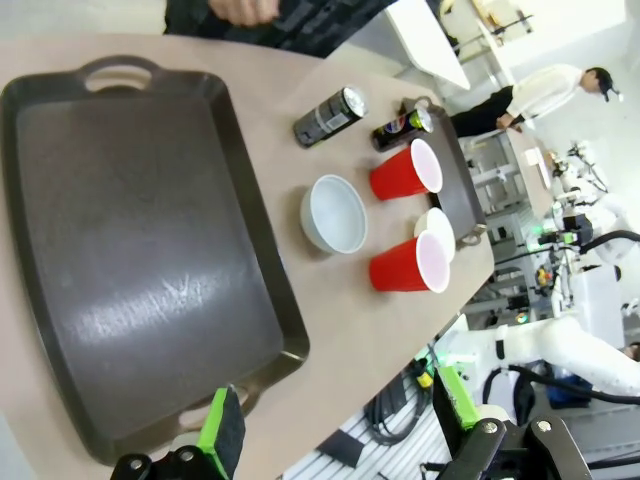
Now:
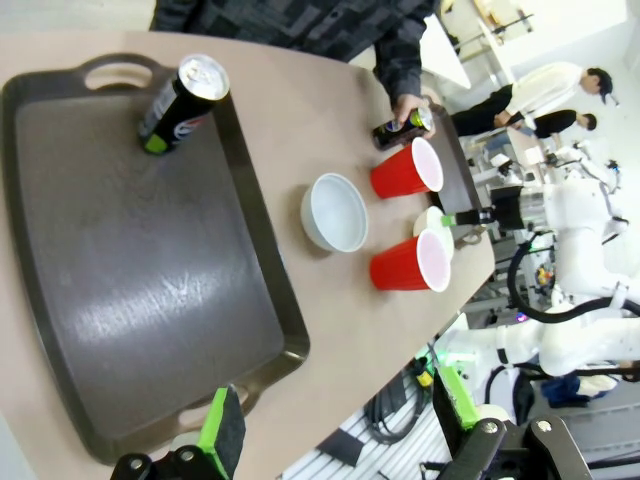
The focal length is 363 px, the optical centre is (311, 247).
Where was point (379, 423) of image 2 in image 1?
[379, 424]
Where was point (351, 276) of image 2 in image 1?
[351, 277]
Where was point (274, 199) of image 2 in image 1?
[274, 201]
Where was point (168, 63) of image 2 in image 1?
[168, 65]
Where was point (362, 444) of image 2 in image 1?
[362, 445]
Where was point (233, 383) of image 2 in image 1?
[233, 384]
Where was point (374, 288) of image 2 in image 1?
[373, 289]
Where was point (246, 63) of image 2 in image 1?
[246, 65]
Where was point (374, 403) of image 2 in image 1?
[374, 404]
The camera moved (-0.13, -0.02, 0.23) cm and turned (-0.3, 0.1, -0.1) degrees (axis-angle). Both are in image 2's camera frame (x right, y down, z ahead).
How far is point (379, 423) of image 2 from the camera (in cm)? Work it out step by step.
Match in image 1: (379, 424)
Lens distortion: too large to triangulate
Estimated depth ≈ 76.7 cm
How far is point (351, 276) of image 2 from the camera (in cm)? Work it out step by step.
Match in image 1: (351, 277)
Lens distortion: small
With the camera's turn undone = (351, 277) rotated by (0.3, -0.1, 0.1) degrees = (350, 275)
Shift in x = 350 - 351 = -1 px, too small to triangulate
Estimated depth ≈ 57.6 cm
